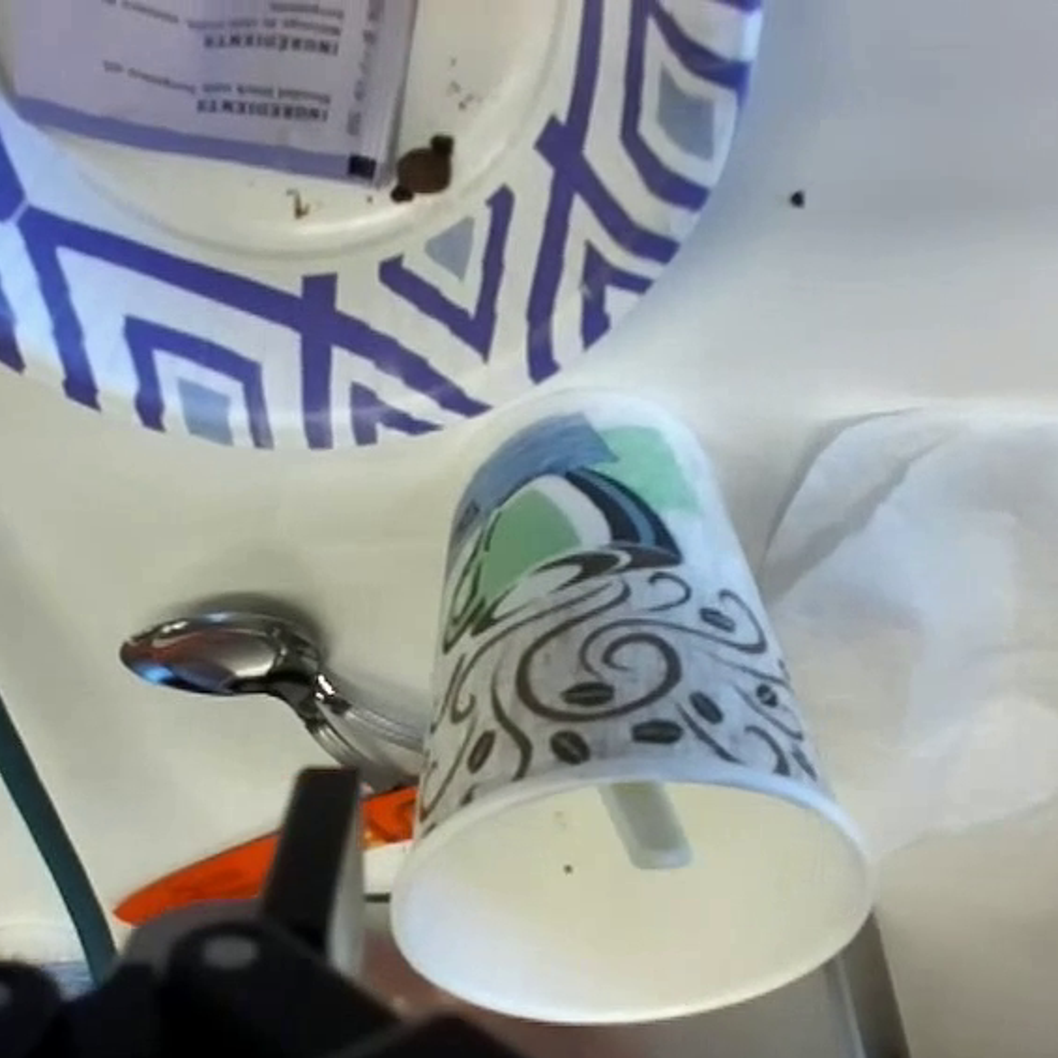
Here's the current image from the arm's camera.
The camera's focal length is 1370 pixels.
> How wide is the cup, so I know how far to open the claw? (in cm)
7.1cm
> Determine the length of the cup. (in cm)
12.3cm
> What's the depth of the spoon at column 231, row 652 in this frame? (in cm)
34.3cm
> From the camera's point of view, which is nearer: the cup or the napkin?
The cup
